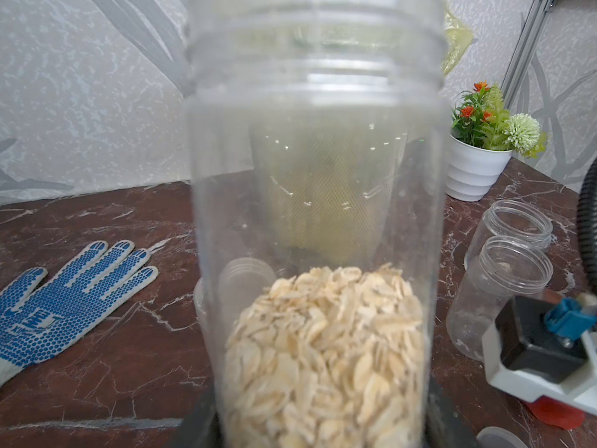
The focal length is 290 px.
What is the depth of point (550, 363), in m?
0.144
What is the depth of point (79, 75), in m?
0.463
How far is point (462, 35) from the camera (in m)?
0.304
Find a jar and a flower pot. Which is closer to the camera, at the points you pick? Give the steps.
Jar: at (510, 268), depth: about 28.8 cm
Flower pot: at (476, 165), depth: about 54.0 cm
Compare the depths: 28.8 < 54.0
Closer to the camera: jar
